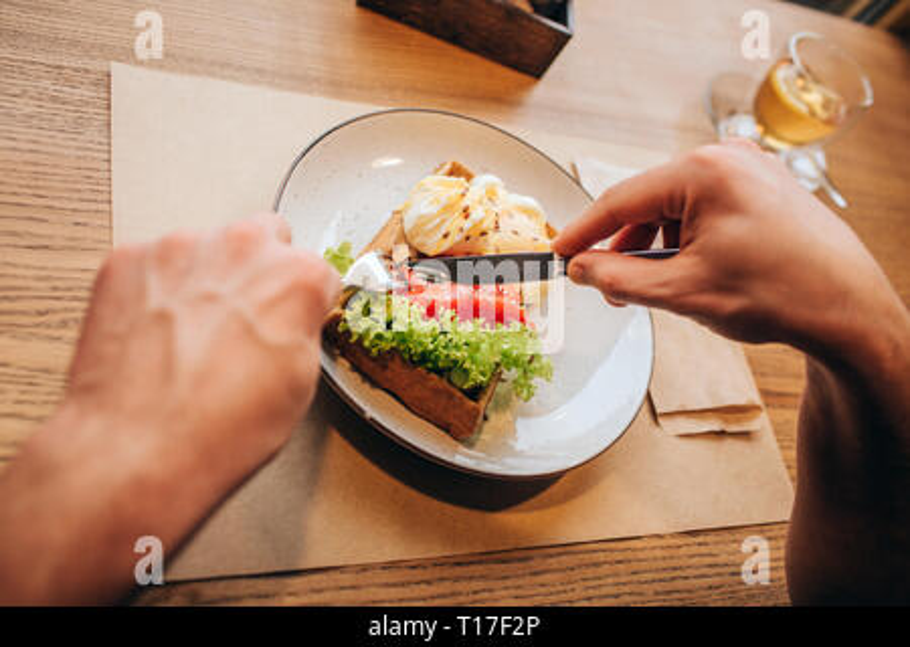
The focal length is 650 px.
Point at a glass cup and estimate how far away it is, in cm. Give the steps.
Pixel: (795, 106)
Endpoints: (712, 122), (870, 91)
Span in the image = sqrt((870 - 712)^2 + (122 - 91)^2) = 161 px
Real span ≈ 14.0 cm
Distance = focal length * real span / span in the image = 650 * 14.0 / 161 = 56.5 cm
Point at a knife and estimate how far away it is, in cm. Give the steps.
Pixel: (510, 265)
Endpoints: (411, 267), (678, 251)
Span in the image = sqrt((678 - 411)^2 + (267 - 251)^2) = 267 px
Real span ≈ 15.2 cm
Distance = focal length * real span / span in the image = 650 * 15.2 / 267 = 37.0 cm
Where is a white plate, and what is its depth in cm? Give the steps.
Pixel: (591, 328)
Endpoints: (344, 126), (595, 453)
Span in the image = sqrt((595 - 344)^2 + (453 - 126)^2) = 412 px
Real span ≈ 26.3 cm
Distance = focal length * real span / span in the image = 650 * 26.3 / 412 = 41.5 cm
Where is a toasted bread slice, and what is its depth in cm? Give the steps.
Pixel: (415, 385)
Endpoints: (326, 334), (480, 421)
Span in the image = sqrt((480 - 326)^2 + (421 - 334)^2) = 177 px
Real span ≈ 9.5 cm
Distance = focal length * real span / span in the image = 650 * 9.5 / 177 = 34.9 cm
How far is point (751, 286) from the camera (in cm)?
29.0
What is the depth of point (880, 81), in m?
0.715
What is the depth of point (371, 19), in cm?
50.2
